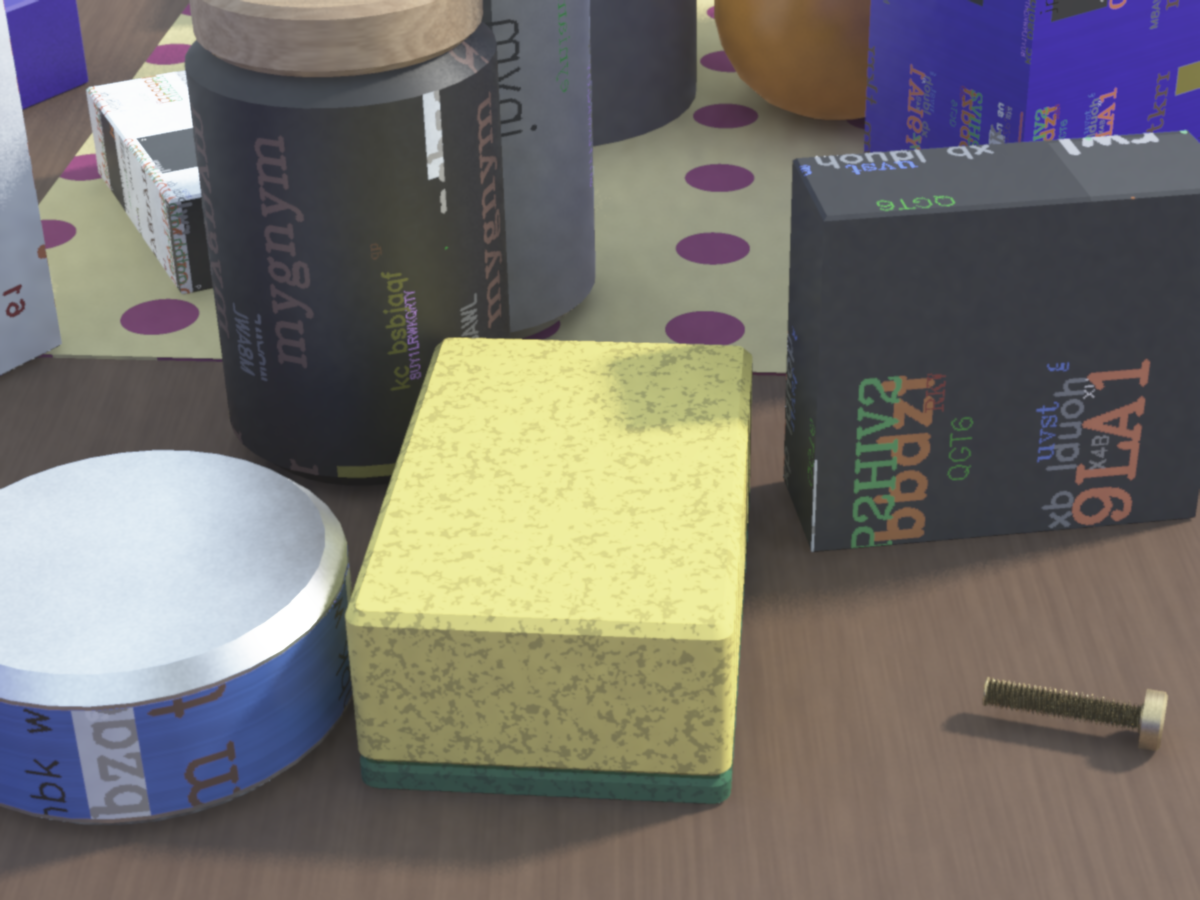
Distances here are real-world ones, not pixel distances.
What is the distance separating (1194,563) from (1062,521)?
0.030 meters

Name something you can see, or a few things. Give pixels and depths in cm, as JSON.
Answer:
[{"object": "bolt", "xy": [1083, 708], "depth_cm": 40.8}, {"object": "box", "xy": [993, 339], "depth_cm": 44.5}]

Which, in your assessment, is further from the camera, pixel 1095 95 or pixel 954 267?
pixel 1095 95

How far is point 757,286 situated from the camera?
0.577 metres

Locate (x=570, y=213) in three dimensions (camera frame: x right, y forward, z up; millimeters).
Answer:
(-8, 541, 60)

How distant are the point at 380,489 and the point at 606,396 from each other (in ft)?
0.240

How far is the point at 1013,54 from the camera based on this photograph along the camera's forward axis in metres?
0.501

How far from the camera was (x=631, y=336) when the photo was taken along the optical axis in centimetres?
55.4

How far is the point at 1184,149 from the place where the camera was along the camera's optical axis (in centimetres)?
45.1

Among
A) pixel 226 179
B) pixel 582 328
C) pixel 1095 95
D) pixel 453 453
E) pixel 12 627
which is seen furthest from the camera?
pixel 582 328

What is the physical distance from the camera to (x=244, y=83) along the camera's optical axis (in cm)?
44.5

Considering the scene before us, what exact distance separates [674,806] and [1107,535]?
0.133m

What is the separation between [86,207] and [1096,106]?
29.6cm

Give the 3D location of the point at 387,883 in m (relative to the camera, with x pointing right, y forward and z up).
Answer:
(-0.038, 0.380, -0.078)

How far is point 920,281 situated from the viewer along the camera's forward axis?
0.436 metres

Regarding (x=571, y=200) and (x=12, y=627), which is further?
(x=571, y=200)

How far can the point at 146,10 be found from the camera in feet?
2.563

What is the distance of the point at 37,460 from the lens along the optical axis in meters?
0.508
